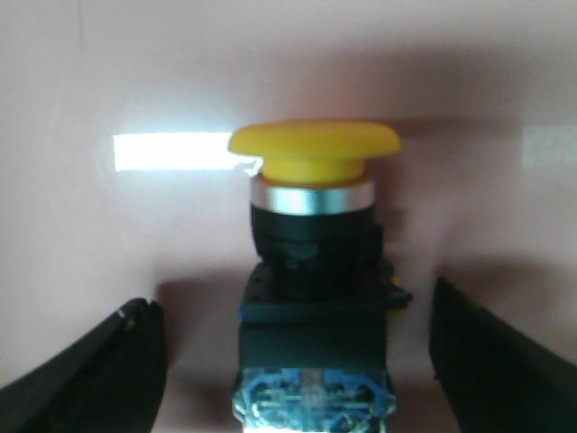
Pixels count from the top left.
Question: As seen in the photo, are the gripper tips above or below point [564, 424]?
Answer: above

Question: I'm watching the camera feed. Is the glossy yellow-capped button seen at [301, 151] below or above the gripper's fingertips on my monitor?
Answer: above

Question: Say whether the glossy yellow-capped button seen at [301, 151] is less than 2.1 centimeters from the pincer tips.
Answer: no

